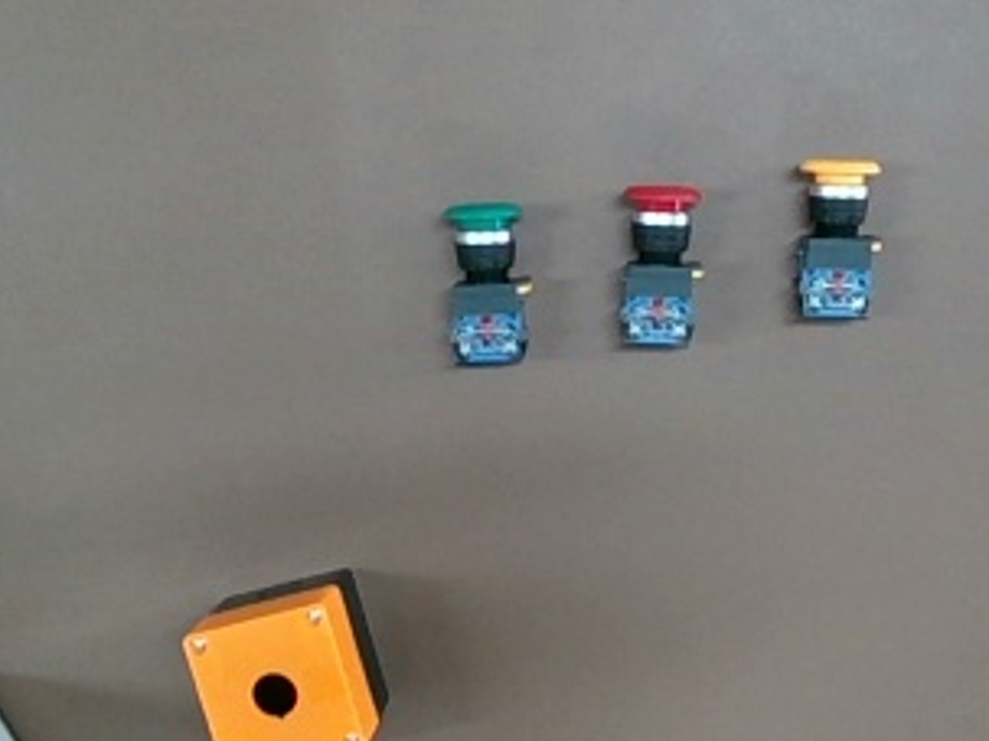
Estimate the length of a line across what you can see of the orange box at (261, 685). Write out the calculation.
Physical size ≈ 8.5 cm
Opposite edges: (199, 704), (372, 654)
Size in pixels = √((372 - 199)² + (704 - 654)²) = 180 px
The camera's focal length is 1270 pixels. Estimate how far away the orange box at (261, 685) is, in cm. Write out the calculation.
Depth = focal length · physical size / size in pixels = 1270 · 8.5 / 180 = 60.0 cm
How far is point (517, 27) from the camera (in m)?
0.632
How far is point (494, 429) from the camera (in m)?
0.659
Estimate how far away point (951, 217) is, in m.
0.646
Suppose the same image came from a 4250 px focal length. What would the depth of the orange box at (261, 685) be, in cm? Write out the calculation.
Depth = focal length · physical size / size in pixels = 4250 · 8.5 / 180 = 200.7 cm
